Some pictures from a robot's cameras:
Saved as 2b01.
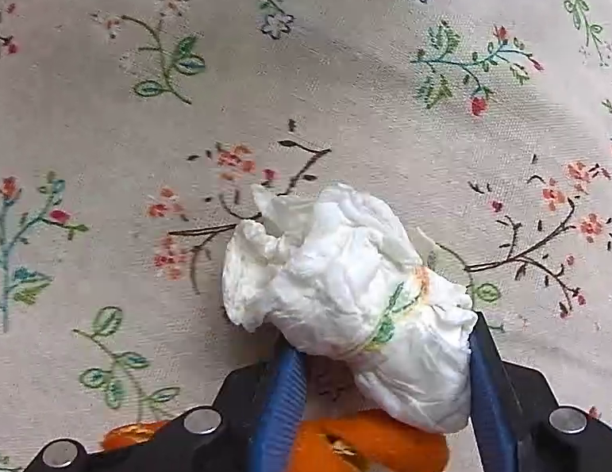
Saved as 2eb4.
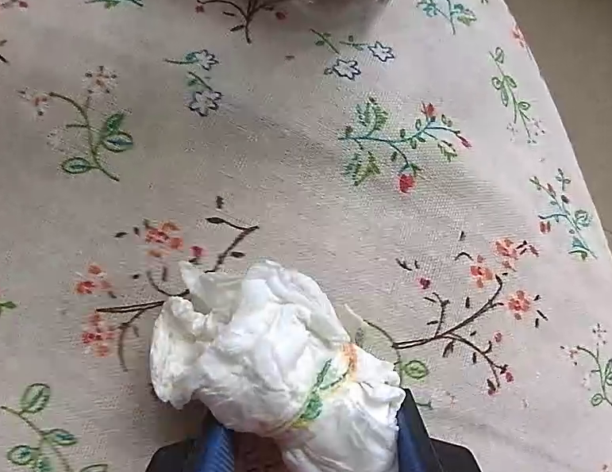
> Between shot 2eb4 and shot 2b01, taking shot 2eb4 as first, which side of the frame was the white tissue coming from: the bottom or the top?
the bottom
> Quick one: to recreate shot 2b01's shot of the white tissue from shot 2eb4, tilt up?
no
